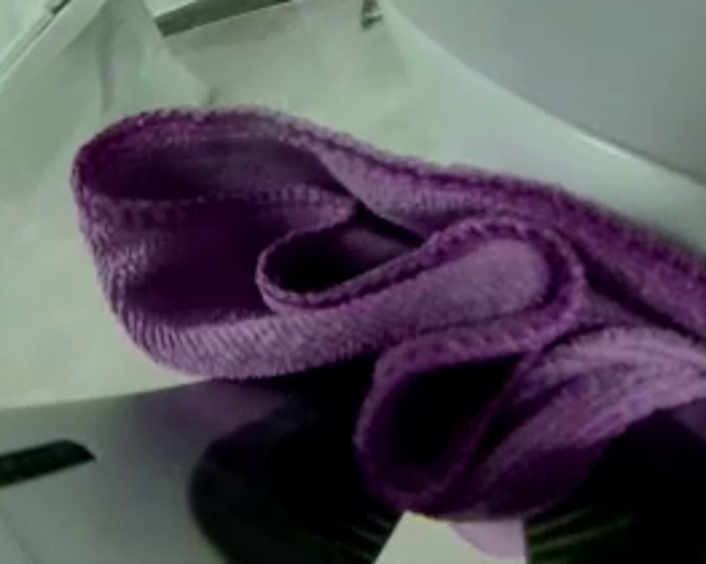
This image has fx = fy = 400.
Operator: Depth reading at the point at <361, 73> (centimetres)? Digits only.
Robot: 79.8
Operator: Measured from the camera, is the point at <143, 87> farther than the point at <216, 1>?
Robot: No.
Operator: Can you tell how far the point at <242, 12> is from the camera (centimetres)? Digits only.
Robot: 119.8
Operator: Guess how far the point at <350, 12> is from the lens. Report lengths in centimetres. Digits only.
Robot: 91.8
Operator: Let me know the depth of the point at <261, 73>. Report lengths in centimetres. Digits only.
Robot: 97.4
